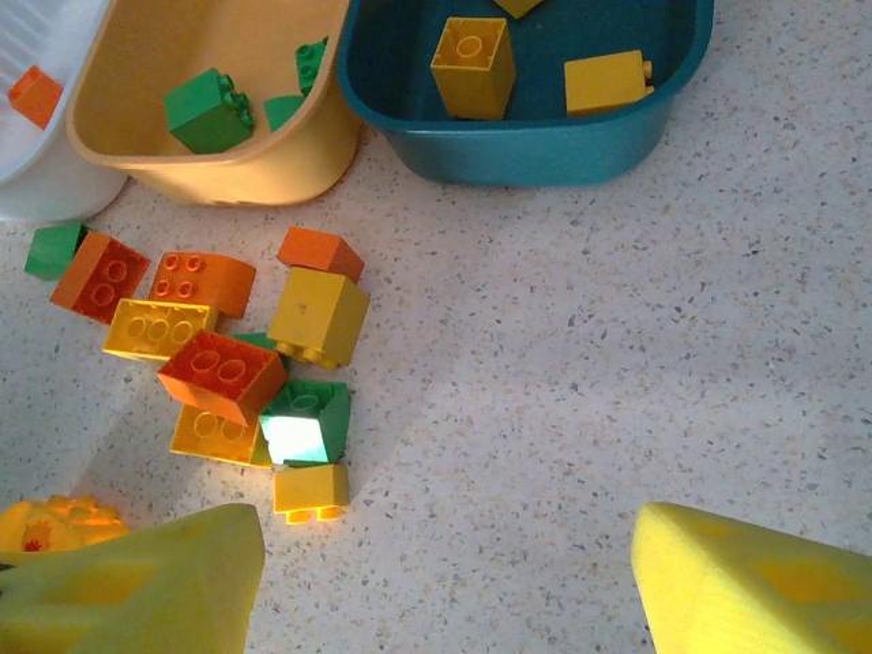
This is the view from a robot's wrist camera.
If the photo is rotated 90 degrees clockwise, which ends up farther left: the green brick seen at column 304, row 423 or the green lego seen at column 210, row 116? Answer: the green brick
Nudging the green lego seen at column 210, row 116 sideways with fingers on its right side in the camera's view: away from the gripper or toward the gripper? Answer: away from the gripper
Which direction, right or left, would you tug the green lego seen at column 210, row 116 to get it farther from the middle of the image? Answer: left
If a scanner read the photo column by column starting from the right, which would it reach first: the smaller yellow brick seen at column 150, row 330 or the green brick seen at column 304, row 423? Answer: the green brick
